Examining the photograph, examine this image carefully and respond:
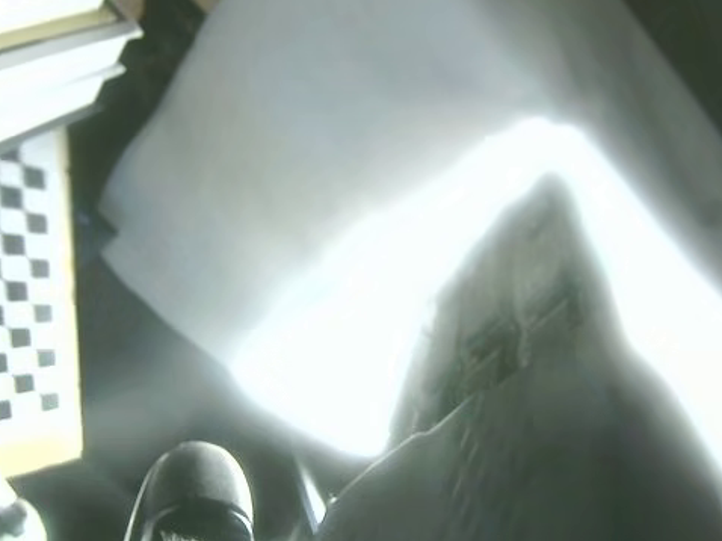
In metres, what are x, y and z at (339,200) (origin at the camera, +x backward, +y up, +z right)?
(-0.430, 0.058, -0.017)

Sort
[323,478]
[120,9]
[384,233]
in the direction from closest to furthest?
[120,9] → [384,233] → [323,478]

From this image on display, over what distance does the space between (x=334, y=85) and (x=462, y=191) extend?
11.7cm

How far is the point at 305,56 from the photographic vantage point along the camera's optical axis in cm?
37.3

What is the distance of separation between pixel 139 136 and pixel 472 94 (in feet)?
1.056

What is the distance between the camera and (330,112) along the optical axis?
0.388 meters

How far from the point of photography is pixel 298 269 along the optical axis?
1.635ft

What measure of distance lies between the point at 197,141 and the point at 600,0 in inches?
13.28

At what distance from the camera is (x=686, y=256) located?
36.6 cm

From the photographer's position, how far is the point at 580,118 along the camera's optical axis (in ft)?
1.059

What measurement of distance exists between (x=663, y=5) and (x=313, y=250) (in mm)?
340

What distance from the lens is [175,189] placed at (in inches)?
20.26

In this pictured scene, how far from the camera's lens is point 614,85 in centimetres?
33.7

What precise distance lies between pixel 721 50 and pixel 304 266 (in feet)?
1.277

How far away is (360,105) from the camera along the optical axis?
14.69 inches

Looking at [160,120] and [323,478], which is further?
[323,478]

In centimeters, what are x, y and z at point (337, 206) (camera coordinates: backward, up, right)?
(-43.4, 5.3, -1.9)

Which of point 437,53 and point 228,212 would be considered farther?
point 228,212

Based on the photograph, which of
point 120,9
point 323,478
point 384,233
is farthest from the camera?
point 323,478

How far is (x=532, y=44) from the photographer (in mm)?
311

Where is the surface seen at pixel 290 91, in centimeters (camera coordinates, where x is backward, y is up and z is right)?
(-39.4, 13.0, -5.0)

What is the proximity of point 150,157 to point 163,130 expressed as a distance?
3.9 centimetres

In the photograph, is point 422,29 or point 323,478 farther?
point 323,478
